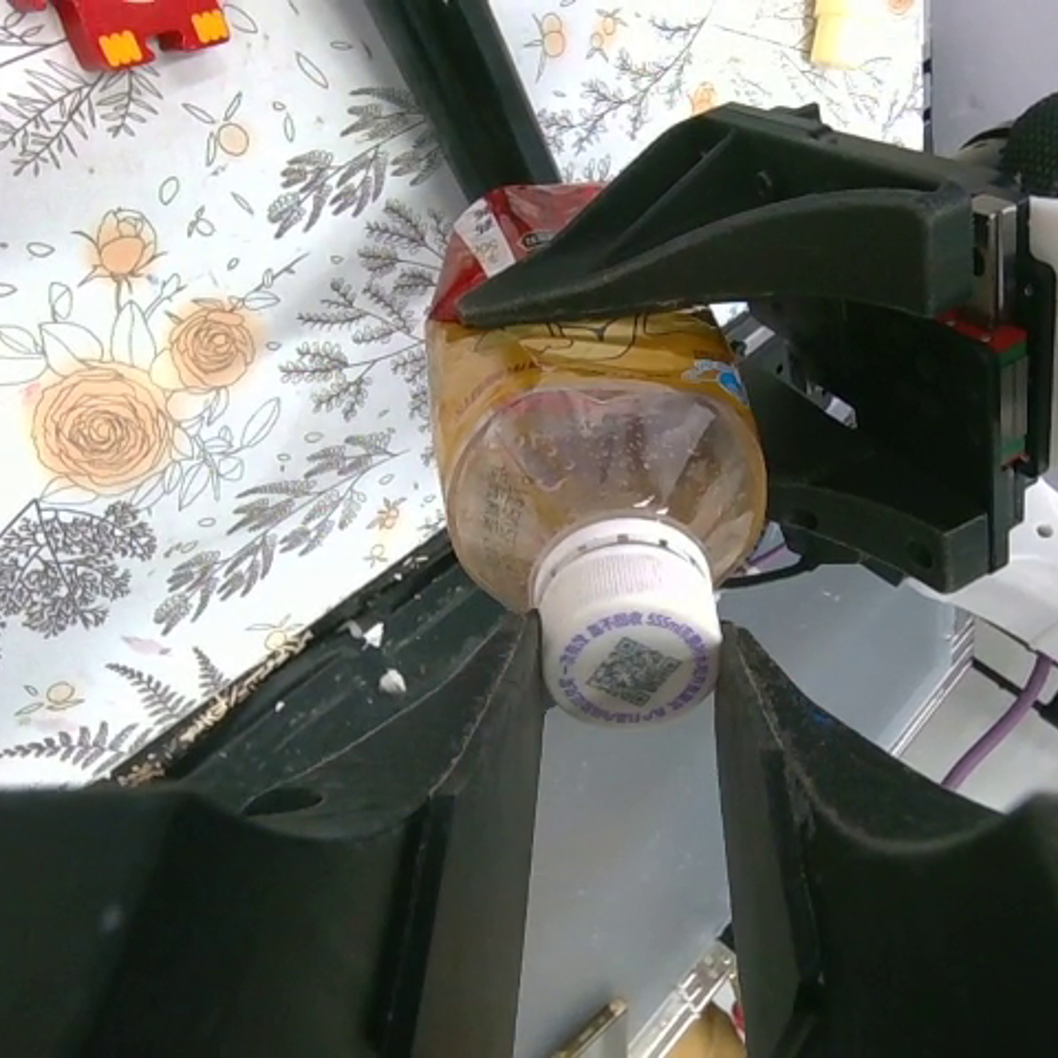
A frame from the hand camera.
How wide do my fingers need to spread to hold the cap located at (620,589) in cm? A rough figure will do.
Maybe 3 cm.
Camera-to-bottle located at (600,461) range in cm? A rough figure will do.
16 cm or so.
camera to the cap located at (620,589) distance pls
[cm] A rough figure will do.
Somewhere near 13 cm.
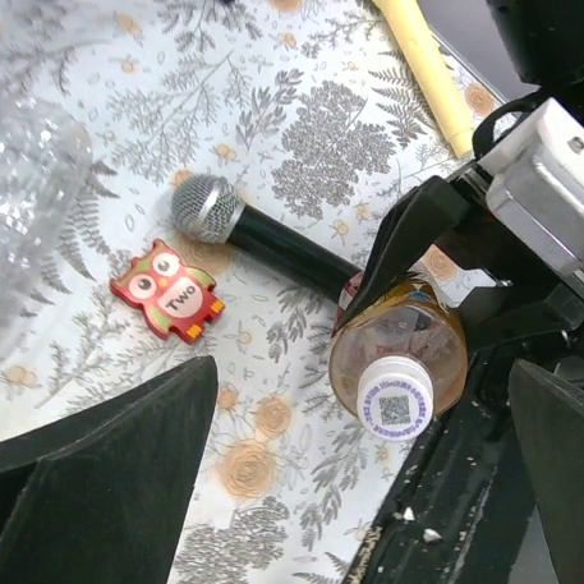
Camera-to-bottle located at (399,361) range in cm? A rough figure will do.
20 cm or so.
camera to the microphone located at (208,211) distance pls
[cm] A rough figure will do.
Somewhere near 35 cm.
